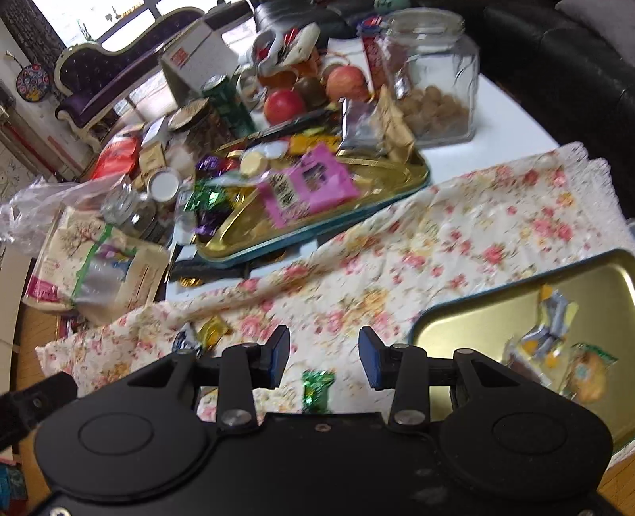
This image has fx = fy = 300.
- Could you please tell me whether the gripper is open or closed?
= It is open.
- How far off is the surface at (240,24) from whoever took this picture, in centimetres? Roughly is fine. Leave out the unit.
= 149
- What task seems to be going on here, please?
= Sorting wrapped snacks onto a tray
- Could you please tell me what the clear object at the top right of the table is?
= A glass jar, partly filled
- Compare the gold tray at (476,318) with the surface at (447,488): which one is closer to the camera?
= surface at (447,488)
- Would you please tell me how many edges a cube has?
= A cube has twelve edges.
